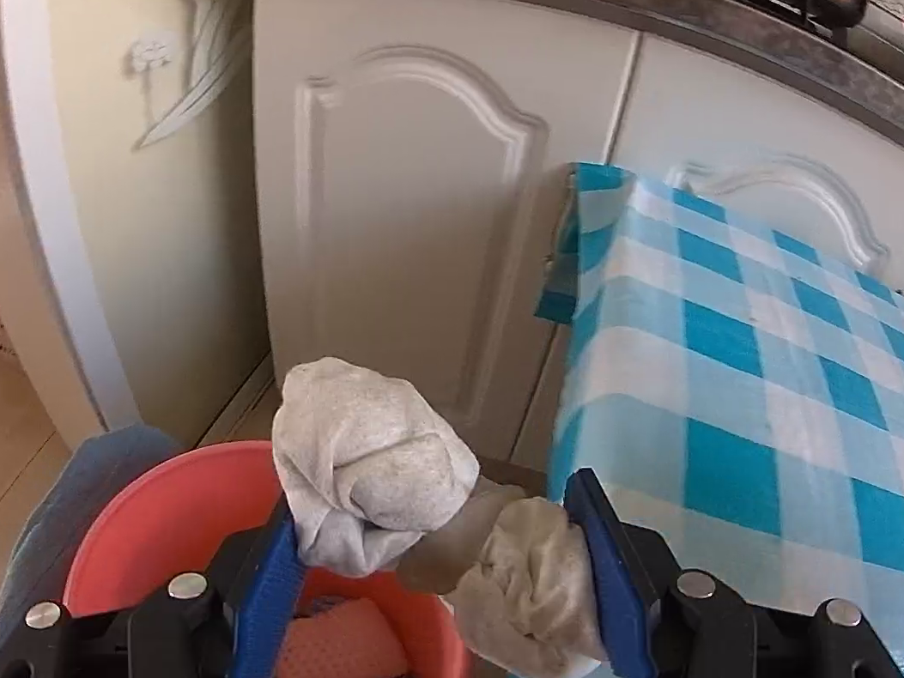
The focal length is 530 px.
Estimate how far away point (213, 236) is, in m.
0.690
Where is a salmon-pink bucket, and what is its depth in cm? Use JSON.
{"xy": [172, 518], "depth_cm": 28.4}
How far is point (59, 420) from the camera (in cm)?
65.5
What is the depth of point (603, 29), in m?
0.396
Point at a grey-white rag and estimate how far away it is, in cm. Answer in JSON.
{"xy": [372, 469], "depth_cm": 9.2}
